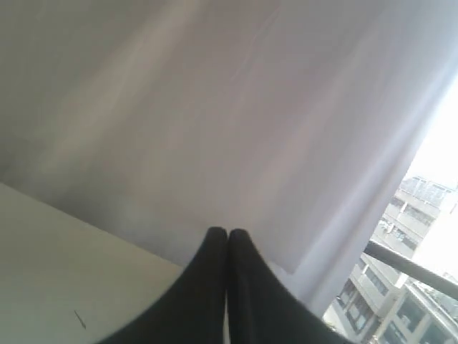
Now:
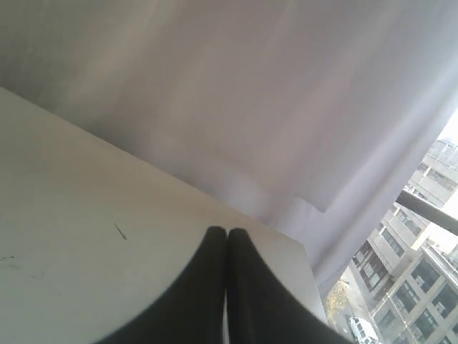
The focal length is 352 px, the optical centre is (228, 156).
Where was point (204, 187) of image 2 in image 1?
[172, 255]
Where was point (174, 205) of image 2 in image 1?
[139, 280]
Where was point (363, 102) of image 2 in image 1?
[319, 171]
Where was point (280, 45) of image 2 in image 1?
[240, 120]
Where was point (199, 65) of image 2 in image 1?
[165, 138]
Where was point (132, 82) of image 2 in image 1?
[100, 154]
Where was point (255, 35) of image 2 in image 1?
[217, 111]
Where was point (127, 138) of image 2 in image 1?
[94, 209]
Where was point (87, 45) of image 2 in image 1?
[56, 121]
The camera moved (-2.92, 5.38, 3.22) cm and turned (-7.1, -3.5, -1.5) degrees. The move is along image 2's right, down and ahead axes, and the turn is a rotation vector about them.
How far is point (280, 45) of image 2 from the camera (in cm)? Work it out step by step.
Match in image 1: (240, 120)
Lens distortion: small
Without the rotation = (240, 120) rotated by (7.1, 3.5, 1.5) degrees = (264, 75)
Parallax in y = 75 - 45 = 30 px
Pixels from centre = 75 - 156 = -81 px
Depth = (focal length * move down - pixels from centre * move ahead) / parallax = (352 * 5.38 - (-81) * 3.22) / 30 = (1893.76 - (-260.82)) / 30 = 2154.58 / 30 = 71.8 cm
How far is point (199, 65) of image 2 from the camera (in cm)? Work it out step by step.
Match in image 1: (165, 138)
Lens distortion: small
Without the rotation = (165, 138) rotated by (7.1, 3.5, 1.5) degrees = (187, 93)
Parallax in y = 93 - 65 = 28 px
Pixels from centre = 93 - 156 = -63 px
Depth = (focal length * move down - pixels from centre * move ahead) / parallax = (352 * 5.38 - (-63) * 3.22) / 28 = (1893.76 - (-202.86)) / 28 = 2096.62 / 28 = 74.9 cm
